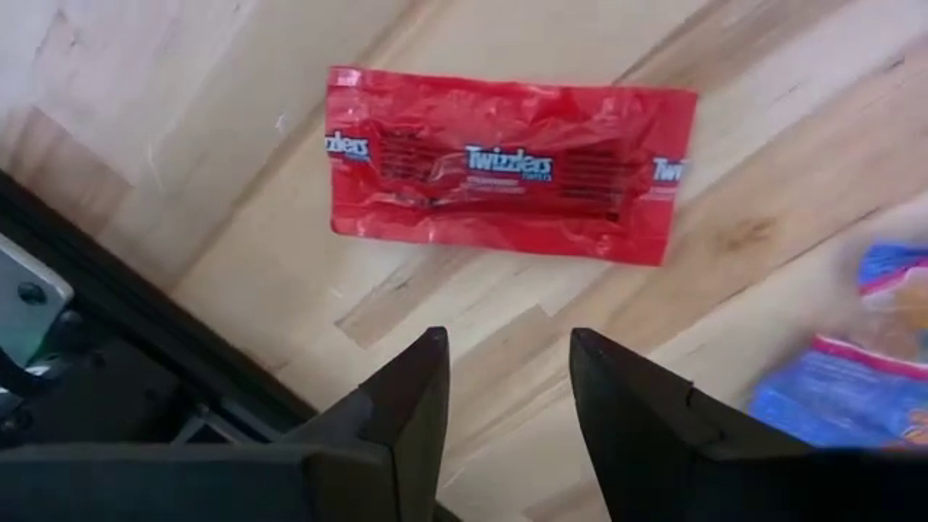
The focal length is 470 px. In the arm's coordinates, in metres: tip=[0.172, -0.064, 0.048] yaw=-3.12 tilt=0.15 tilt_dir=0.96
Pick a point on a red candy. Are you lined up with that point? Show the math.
Red candy: pixel (508, 166)
Going straight down, the gripper lands at: (513, 250)
Error right in the image ≈ -0.002 m
Error up in the image ≈ 0.029 m
Image right, in the arm's axes = (cos(yaw), sin(yaw)) = (cos(-3.12), sin(-3.12)) = (-1.000, -0.022)
Image up, in the arm's axes = (-sin(yaw), cos(yaw)) = (0.022, -1.000)
Move = error right * image right + error up * image up = -0.002 * (-1.000, -0.022) + 0.029 * (0.022, -1.000) = (0.003, -0.029) m
Target = tip + move = (0.172, -0.064) + (0.003, -0.029) = (0.175, -0.093) m
Length of the move = sqrt(0.003^2 + (-0.029)^2) = 0.029 m
Lined up (within 0.02 m)? 0.029 >= 0.02, so no
